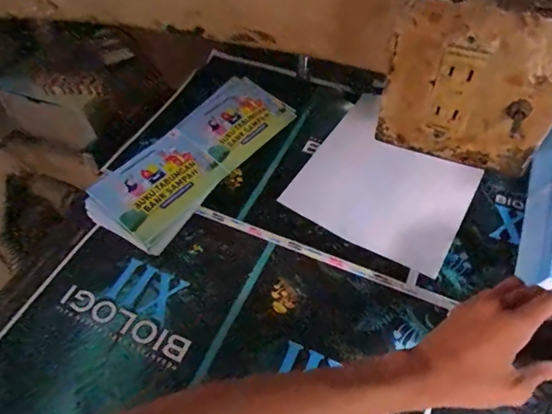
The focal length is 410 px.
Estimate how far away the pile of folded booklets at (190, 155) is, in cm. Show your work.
Endpoints: (114, 233), (260, 86)
Real span ≈ 28.9 cm
Apparent span = √((260 − 114)² + (233 − 86)²) = 207 px
Depth = focal length × real span ÷ apparent span = 410 × 28.9 ÷ 207 = 57.2 cm
